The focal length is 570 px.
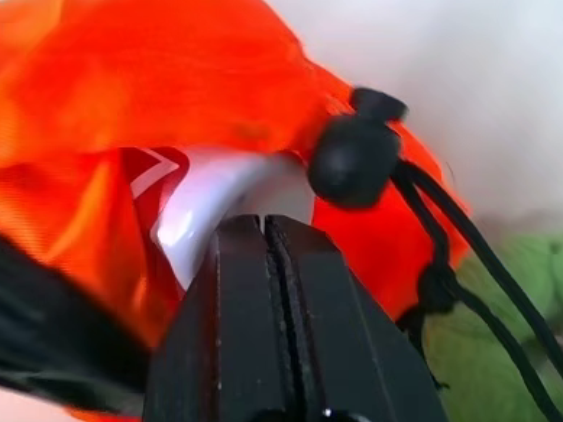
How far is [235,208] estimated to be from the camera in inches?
3.87

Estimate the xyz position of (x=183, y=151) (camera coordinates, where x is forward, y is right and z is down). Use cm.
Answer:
(9.5, -1.7, -1.0)

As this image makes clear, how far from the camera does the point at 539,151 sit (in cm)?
17.6

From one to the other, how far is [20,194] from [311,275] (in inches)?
1.83

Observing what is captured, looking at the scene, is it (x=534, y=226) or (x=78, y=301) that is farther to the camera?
(x=534, y=226)

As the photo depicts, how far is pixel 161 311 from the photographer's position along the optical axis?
9.5 centimetres

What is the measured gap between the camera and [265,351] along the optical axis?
0.06 m

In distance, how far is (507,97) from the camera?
0.19 meters

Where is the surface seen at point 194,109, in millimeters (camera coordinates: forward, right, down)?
(90, -14, -16)

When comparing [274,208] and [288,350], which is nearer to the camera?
[288,350]

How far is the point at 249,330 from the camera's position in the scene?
6.6 cm

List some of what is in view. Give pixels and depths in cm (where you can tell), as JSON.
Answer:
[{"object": "orange pouch", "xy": [139, 85], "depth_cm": 8.7}, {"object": "fuzzy green charm", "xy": [557, 317]}, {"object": "black cord", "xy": [469, 302]}]

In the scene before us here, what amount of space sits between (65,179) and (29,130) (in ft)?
0.03

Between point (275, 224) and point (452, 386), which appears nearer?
point (275, 224)

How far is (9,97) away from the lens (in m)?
0.08

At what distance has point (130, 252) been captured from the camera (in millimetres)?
92

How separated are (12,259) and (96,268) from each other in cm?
1.3
